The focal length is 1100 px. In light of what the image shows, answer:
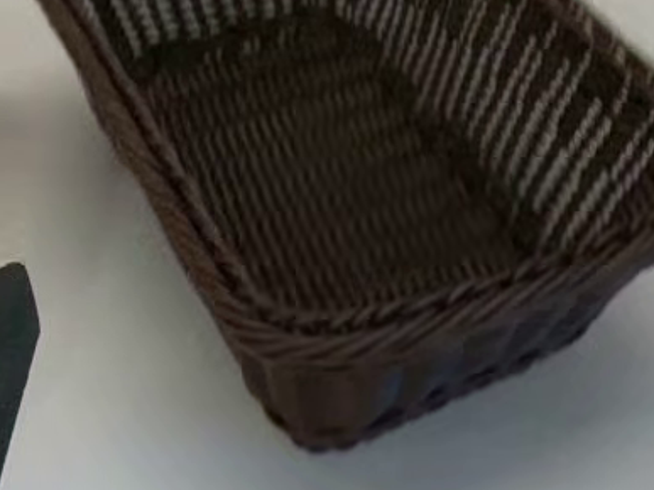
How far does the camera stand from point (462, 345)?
1.226ft

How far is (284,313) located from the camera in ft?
1.112

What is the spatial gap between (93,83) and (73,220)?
0.315 ft

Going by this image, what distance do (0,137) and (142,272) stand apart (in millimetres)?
125

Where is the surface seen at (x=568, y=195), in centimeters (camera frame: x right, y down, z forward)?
(9.9, -2.0, 44.9)

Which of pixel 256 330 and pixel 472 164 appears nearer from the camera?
pixel 256 330

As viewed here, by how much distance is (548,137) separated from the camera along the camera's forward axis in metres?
0.461

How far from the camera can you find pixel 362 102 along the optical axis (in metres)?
0.549

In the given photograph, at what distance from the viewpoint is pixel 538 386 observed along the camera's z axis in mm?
439

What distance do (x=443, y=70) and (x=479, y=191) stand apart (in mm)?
66

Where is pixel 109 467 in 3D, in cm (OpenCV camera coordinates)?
(-8.3, 8.5, 41.3)

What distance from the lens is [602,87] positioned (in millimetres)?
437

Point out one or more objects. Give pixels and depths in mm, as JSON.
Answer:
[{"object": "dark brown basket", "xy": [365, 132], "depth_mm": 532}]

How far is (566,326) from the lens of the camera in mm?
409

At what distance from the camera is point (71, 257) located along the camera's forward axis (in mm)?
490

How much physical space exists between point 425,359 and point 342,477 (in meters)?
0.072
